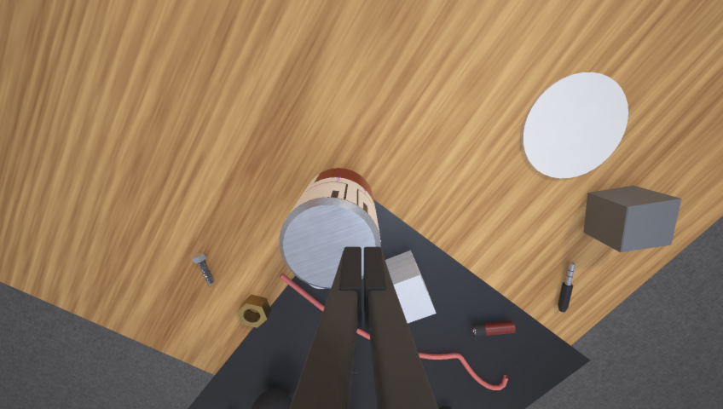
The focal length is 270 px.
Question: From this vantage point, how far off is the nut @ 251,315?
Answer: 34.1 cm

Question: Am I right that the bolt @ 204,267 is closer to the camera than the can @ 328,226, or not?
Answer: No

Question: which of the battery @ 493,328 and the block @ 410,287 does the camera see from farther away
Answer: The battery

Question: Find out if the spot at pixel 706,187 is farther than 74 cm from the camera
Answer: No

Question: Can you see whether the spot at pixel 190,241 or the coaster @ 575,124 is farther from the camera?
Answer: The spot at pixel 190,241

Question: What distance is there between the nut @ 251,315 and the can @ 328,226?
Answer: 22.6 cm

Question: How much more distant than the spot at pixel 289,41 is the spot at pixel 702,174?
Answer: 4.4 cm

